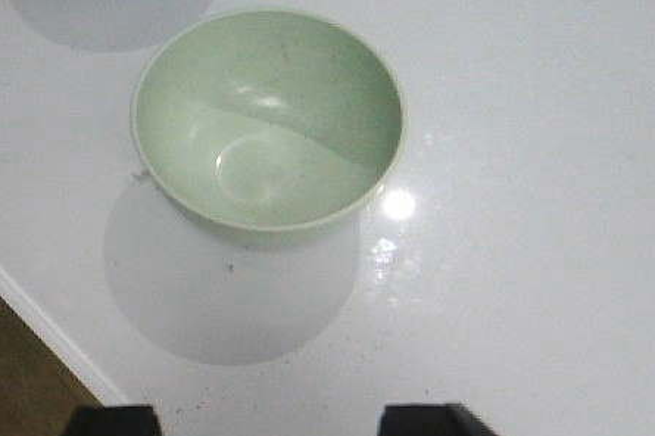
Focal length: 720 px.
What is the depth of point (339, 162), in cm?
39.8
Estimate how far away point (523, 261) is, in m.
0.390
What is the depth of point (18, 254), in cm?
38.7
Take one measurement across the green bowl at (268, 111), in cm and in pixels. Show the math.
True size ≈ 13.1 cm
Edges: (133, 120), (402, 120)
Apparent size = 402 - 133 = 269 px
